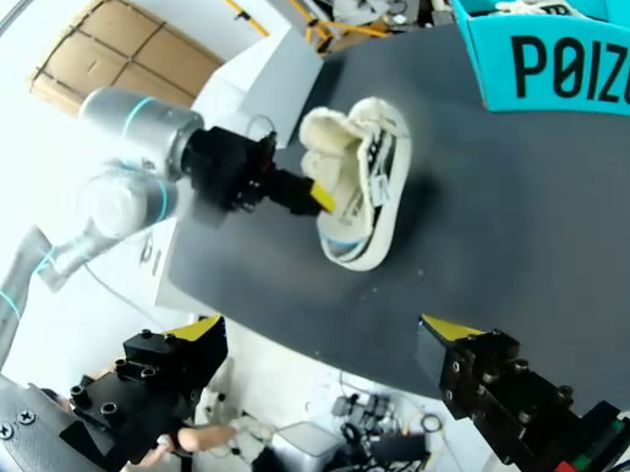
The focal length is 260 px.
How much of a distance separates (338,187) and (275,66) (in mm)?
341

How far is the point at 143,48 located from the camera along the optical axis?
0.981 m

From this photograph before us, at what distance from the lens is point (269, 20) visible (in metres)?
1.611

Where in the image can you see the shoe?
(361,185)

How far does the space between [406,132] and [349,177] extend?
4.16 inches

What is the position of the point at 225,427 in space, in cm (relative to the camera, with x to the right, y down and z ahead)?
(-52.6, 111.0, 113.5)

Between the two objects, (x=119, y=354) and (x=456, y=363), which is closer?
(x=456, y=363)

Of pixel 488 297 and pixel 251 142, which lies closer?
pixel 488 297

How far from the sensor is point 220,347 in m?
0.102

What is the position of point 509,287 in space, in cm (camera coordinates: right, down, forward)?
(20.6, 5.7, 21.5)

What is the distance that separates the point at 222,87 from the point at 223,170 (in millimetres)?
670

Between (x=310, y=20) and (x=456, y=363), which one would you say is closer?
(x=456, y=363)

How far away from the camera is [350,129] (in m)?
0.264

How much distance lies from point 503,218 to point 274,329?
357 millimetres

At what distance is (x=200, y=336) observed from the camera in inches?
3.34

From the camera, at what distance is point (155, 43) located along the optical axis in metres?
1.030

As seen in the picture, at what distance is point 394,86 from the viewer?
0.401 metres

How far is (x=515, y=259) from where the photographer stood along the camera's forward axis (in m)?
0.218
